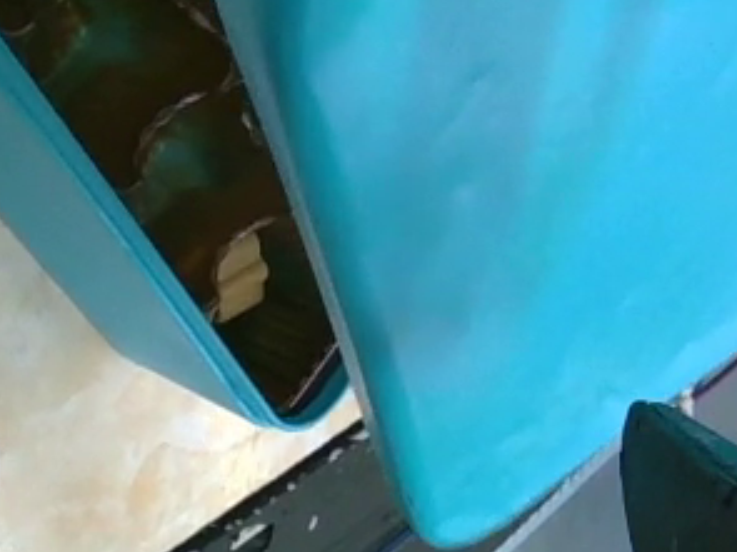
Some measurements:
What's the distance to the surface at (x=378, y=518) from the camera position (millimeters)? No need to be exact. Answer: 434mm
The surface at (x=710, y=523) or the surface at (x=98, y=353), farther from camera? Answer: The surface at (x=98, y=353)
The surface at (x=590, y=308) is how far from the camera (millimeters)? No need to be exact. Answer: 186mm
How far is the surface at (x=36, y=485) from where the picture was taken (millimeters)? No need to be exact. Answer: 291mm
